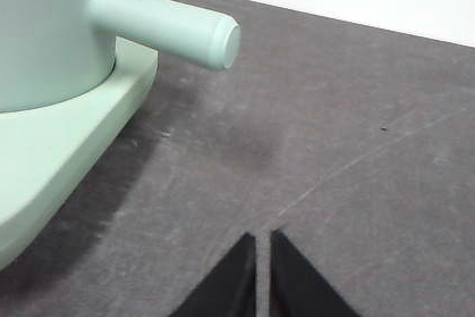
Give the distance from the end effector fingertips to the appliance at <23, 55>.
1. 1.9 inches
2. 0.9 inches
3. 4.0 inches
4. 8.1 inches
4
